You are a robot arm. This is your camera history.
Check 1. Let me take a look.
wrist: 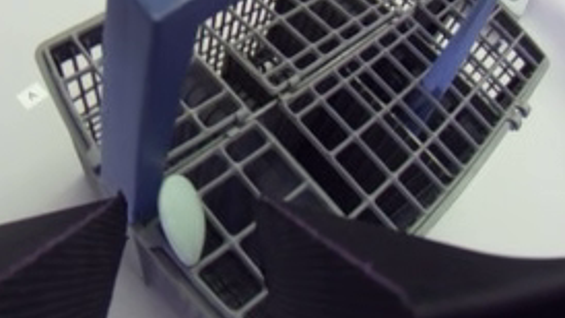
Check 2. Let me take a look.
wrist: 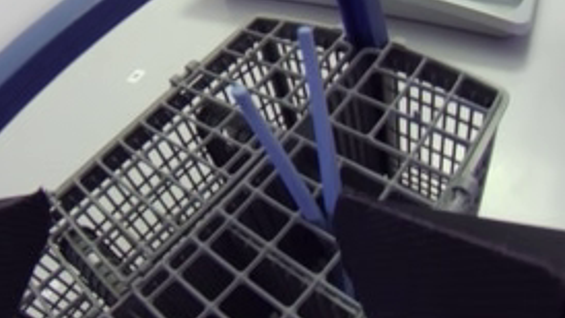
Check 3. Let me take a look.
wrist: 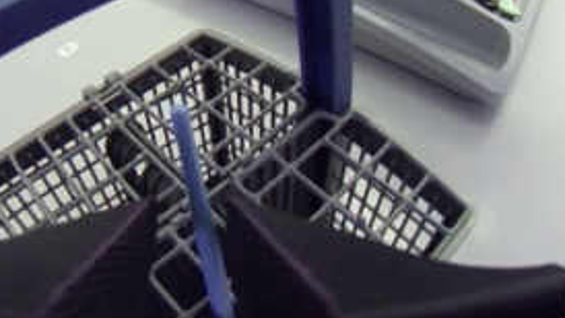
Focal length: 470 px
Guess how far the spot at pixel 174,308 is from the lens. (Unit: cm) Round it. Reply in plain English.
Approximately 13cm.
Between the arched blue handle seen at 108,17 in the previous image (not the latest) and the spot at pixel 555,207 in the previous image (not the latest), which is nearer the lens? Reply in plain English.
The arched blue handle seen at 108,17 in the previous image (not the latest) is closer to the camera.
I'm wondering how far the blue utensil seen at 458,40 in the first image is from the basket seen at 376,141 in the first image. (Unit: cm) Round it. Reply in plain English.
I get 5cm.
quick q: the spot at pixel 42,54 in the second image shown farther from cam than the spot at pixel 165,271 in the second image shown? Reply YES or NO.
NO
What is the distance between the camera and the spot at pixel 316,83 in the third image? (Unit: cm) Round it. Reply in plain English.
Maybe 17cm.
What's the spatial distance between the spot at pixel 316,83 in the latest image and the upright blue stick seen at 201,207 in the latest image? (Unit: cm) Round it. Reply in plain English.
I get 8cm.
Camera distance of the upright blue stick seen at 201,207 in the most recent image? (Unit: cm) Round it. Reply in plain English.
Depth: 11cm.
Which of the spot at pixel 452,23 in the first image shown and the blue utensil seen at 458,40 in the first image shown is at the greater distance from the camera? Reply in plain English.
My answer is the spot at pixel 452,23 in the first image shown.
